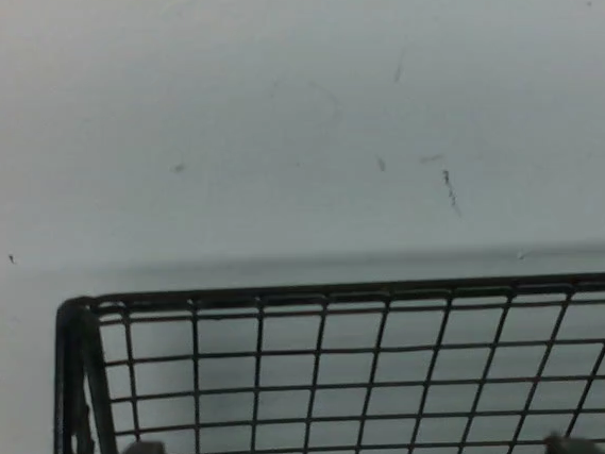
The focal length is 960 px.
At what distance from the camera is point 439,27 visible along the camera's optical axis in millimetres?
261

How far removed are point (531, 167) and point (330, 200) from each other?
0.061 meters

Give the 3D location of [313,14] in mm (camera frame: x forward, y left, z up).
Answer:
(255, -3, 56)

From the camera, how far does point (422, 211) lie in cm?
29.1

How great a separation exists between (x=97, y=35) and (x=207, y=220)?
2.46 inches

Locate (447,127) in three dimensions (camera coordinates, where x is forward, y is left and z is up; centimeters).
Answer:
(27.7, -4.2, 2.9)

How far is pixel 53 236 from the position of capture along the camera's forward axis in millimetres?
280

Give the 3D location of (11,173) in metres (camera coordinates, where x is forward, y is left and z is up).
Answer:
(0.268, 0.080, 0.014)

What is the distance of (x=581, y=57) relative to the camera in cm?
27.1

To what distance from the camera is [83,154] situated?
0.877 feet

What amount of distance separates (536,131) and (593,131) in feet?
0.059

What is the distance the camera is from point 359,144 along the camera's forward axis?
0.905ft

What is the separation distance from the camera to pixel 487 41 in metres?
0.265

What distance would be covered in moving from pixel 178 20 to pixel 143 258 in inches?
2.92

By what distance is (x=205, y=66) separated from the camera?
25.9 centimetres

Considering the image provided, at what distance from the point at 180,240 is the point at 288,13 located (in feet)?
0.247

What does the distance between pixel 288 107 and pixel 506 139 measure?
6.6cm

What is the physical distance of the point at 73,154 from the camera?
0.876ft
